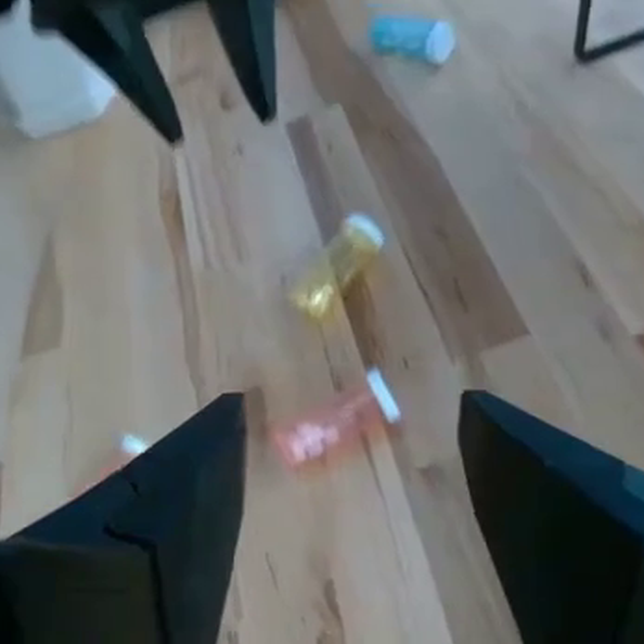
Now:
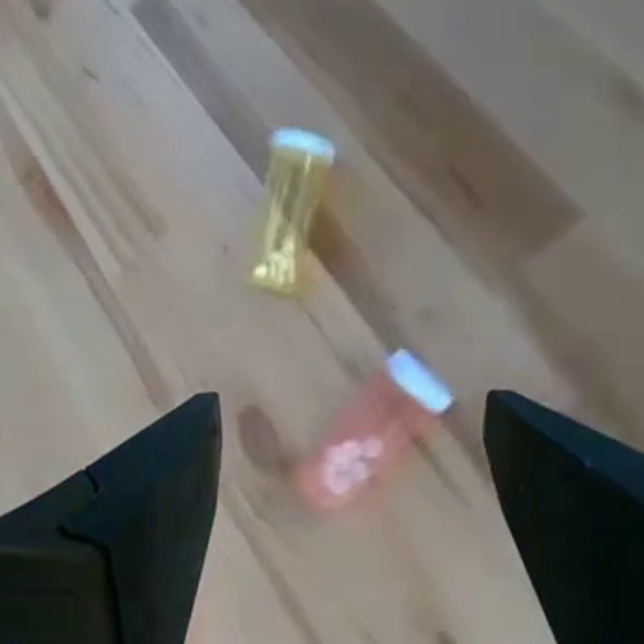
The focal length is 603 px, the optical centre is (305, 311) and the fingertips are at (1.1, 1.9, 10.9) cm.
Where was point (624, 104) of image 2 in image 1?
[577, 278]
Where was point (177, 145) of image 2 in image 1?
[278, 208]
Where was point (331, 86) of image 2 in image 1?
[395, 207]
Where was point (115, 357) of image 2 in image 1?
[174, 324]
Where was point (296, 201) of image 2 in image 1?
[343, 262]
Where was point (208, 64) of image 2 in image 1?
[321, 169]
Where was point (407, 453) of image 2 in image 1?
[354, 445]
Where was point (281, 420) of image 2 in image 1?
[274, 401]
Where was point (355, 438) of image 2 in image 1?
[321, 426]
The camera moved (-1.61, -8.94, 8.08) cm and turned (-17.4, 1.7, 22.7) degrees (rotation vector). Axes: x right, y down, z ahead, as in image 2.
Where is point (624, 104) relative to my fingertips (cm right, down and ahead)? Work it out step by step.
In image 1: (577, 278)
Lens distortion: small
With the camera's turn undone = (577, 278) rotated by (17.4, -1.7, -22.7) degrees = (506, -20)
Disparity in y = -20 - 104 = -124 px
Pixels from centre = -20 - 311 = -331 px
Depth = (focal length × move down - pixels from centre × move ahead) / disparity = (603 × (-8.94) - (-331) × 8.08) / (-124) = (-5390.82 - (-2674.48)) / (-124) = -2716.34 / (-124) = 21.9 cm
Right of the camera = (x - centre x) × depth / focal length = (624 - 305) × 21.9 / 603 = 11.6 cm
Down from the camera = (y - centre y) × depth / focal length = (104 - 311) × 21.9 / 603 = -7.5 cm
From the fingertips = (right, down, depth) - fingertips = (11.6, -7.5, 21.9) - (1.1, 1.9, 10.9) = (10.5, -9.4, 11.0) cm
Would the fingertips close on that exact spot? no
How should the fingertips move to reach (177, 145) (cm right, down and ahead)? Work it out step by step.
In image 1: (278, 208)
Lens distortion: small
With the camera's turn undone = (278, 208) rotated by (17.4, -1.7, -22.7) degrees = (177, 32)
Disparity in y = 32 - 145 = -113 px
Pixels from centre = 32 - 311 = -279 px
Depth = (focal length × move down - pixels from centre × move ahead) / disparity = (603 × (-8.94) - (-279) × 8.08) / (-113) = (-5390.82 - (-2254.32)) / (-113) = -3136.5 / (-113) = 27.8 cm
Right of the camera = (x - centre x) × depth / focal length = (177 - 305) × 27.8 / 603 = -5.9 cm
Down from the camera = (y - centre y) × depth / focal length = (145 - 311) × 27.8 / 603 = -7.7 cm
From the fingertips = (right, down, depth) - fingertips = (-5.9, -7.7, 27.8) - (1.1, 1.9, 10.9) = (-7.0, -9.6, 16.9) cm
Would the fingertips close on that exact spot? no
